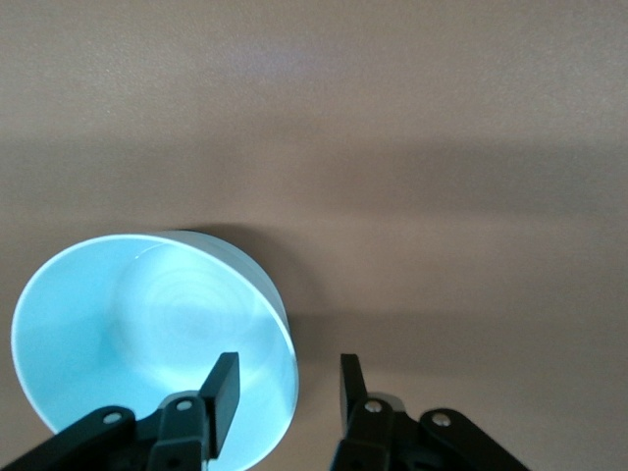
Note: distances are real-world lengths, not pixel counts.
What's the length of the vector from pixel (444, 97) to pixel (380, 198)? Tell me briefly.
Pixel (444, 97) and pixel (380, 198) sit about 5.0 centimeters from each other.
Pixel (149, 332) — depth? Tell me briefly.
Pixel (149, 332) appears at a camera distance of 19.5 centimeters.
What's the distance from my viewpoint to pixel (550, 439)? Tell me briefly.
The z-distance from the camera to pixel (550, 439) is 20.6 centimeters.
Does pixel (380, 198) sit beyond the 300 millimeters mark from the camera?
No
